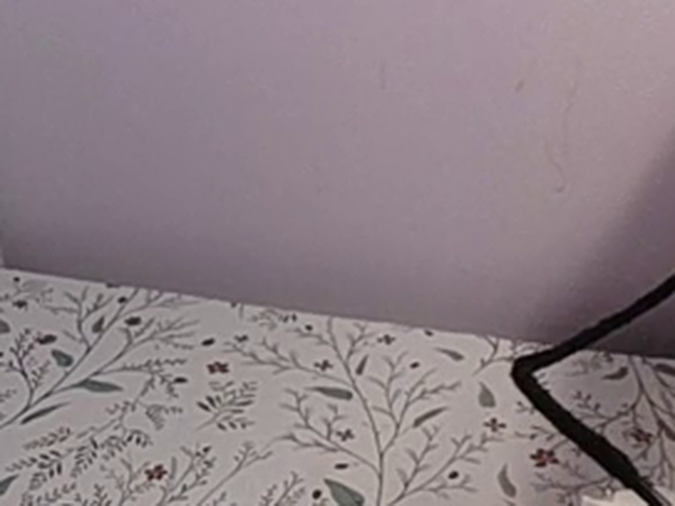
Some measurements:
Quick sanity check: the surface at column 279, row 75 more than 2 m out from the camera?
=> nope
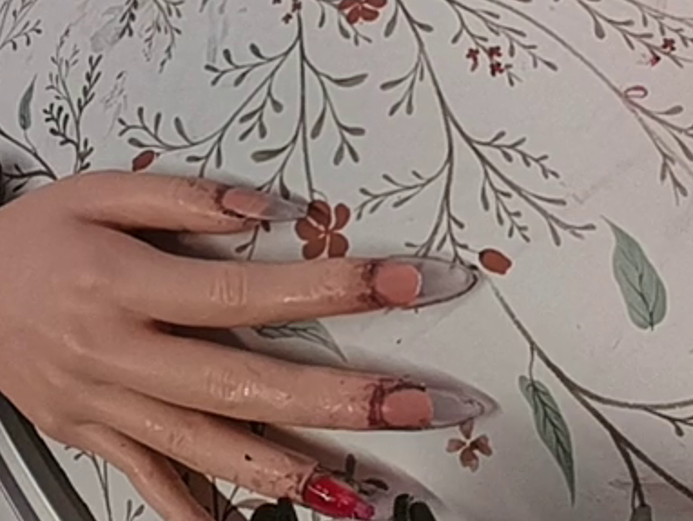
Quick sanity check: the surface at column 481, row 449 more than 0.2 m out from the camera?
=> nope
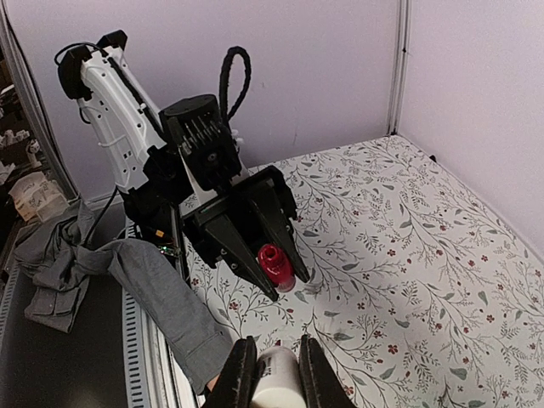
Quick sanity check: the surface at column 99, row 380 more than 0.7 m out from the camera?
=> nope
